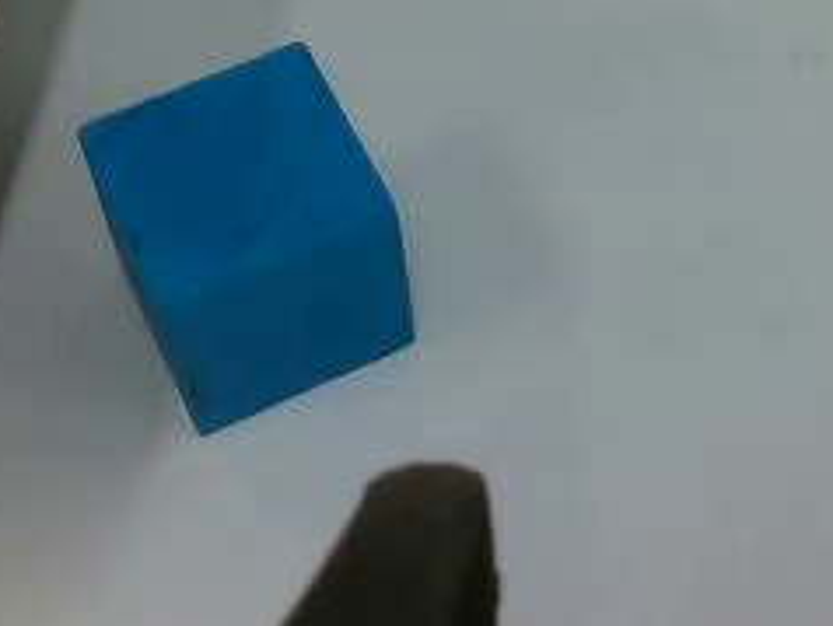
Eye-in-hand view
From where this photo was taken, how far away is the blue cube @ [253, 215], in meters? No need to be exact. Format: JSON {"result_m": 0.41}
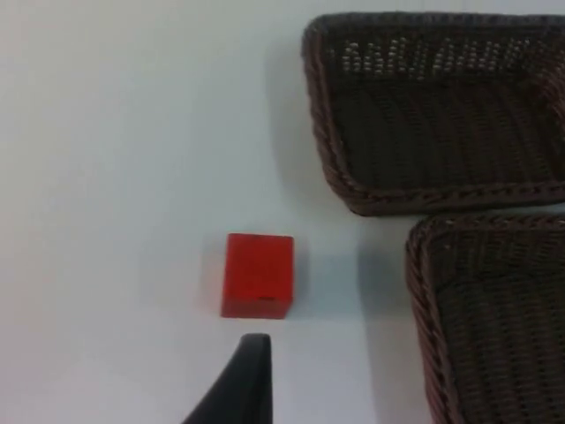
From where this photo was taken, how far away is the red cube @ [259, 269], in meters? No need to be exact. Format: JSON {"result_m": 0.38}
